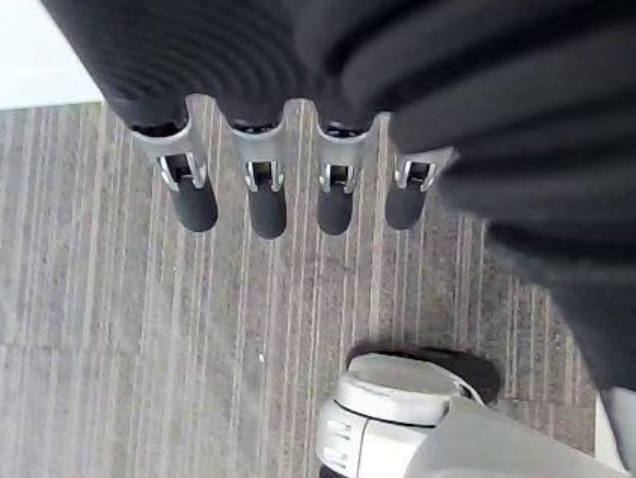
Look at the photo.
Q: Between point x=418, y=338 and the grey wood-grain floor located at x=86, y=389, what's the distance? I need it in cm.
A: They're about 51.7 centimeters apart.
Q: Where along the depth axis is point x=605, y=335, counting from the camera? I need it in cm.
A: Somewhere near 6.8 centimeters.
Q: distance camera the grey wood-grain floor located at x=86, y=389
I need it in cm.
A: Roughly 72.4 centimeters from the viewpoint.
Q: Along the viewing direction, how far away is point x=418, y=338? I need it in cm.
A: About 59.6 centimeters from the camera.
Q: How far from the camera would you say point x=55, y=311 is? I need it in cm.
A: I'd estimate 75.8 centimeters.
Q: How much is the distance from point x=62, y=252 to point x=50, y=214? I need it in cm.
A: Looks like 6.7 centimeters.
